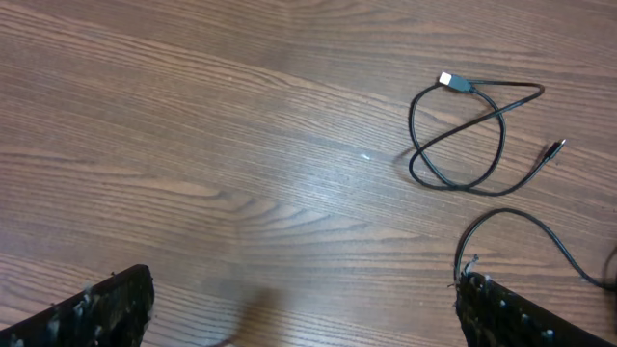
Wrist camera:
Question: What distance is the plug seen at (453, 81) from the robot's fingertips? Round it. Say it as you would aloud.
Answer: Thirty-nine centimetres

